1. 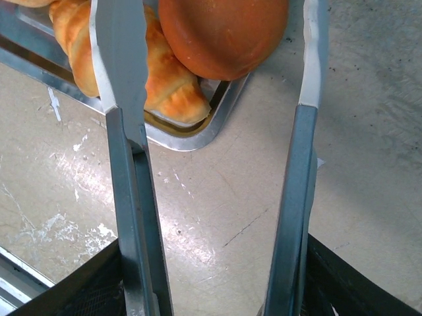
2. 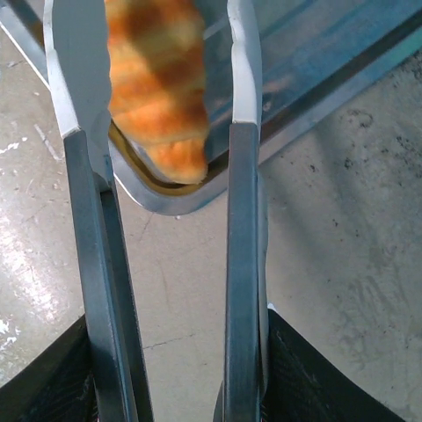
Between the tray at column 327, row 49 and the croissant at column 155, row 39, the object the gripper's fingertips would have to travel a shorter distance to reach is the croissant.
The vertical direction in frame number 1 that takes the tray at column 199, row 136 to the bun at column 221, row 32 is up.
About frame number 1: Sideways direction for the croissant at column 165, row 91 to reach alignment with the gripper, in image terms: right.
